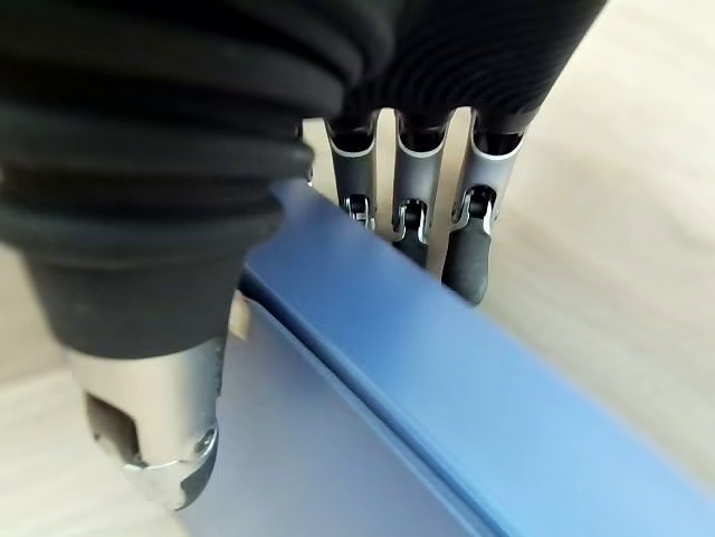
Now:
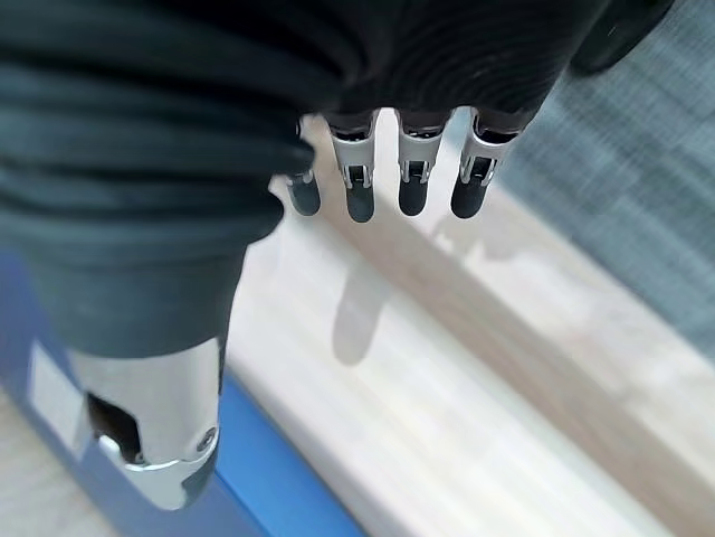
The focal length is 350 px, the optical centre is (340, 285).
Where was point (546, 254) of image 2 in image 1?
out of view
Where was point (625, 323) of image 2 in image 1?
out of view
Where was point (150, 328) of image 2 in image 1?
on the gripper
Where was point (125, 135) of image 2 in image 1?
on the gripper
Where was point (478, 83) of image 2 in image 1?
on the gripper
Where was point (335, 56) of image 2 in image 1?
on the gripper
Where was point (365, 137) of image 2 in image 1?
on the gripper
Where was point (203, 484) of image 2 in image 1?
on the gripper
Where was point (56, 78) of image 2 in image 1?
on the gripper
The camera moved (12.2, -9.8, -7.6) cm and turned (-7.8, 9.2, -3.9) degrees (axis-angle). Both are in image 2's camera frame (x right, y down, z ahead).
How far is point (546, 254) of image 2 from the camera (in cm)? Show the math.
Match in image 1: out of view, so can't triangulate
Estimated depth ≈ 47.4 cm
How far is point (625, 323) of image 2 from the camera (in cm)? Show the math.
Match in image 1: out of view, so can't triangulate
Estimated depth ≈ 45.8 cm
